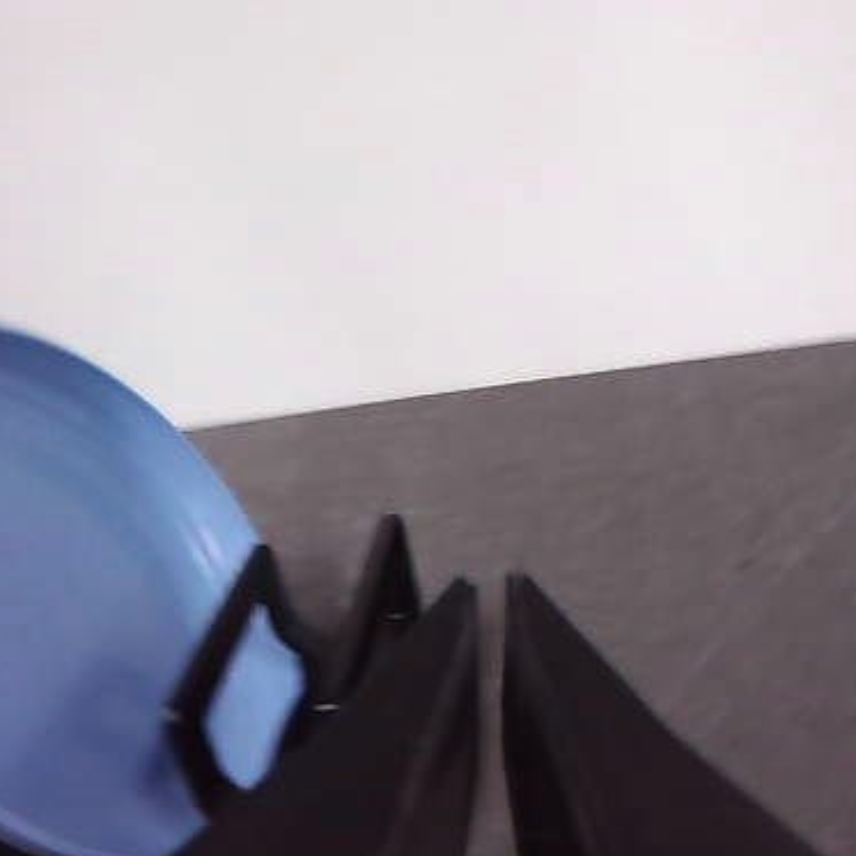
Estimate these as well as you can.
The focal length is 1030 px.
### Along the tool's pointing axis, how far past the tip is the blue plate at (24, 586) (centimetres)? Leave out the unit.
20.5

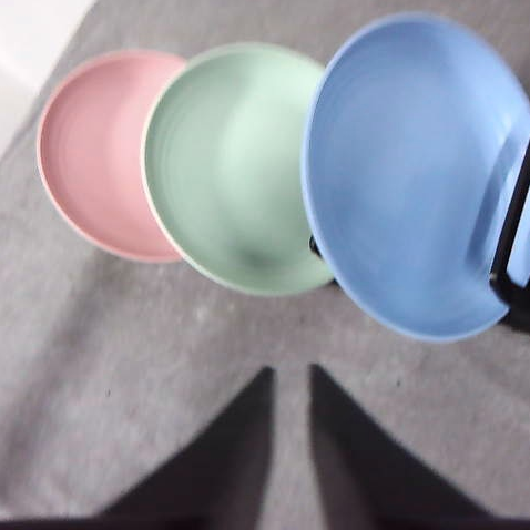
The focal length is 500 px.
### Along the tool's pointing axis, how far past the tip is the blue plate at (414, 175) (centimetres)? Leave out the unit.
22.7

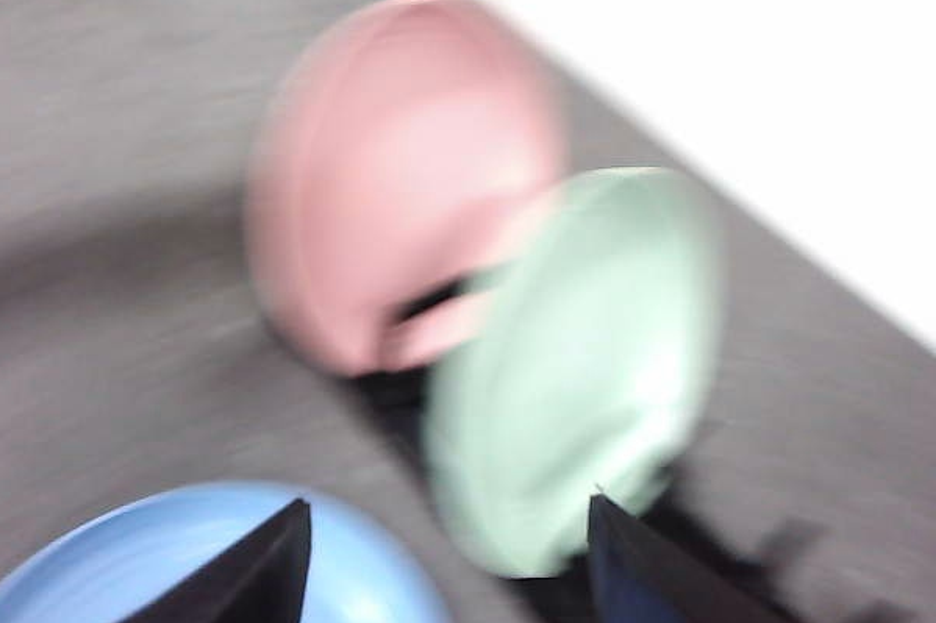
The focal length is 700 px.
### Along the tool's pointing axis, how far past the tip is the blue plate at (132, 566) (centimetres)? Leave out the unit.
15.8

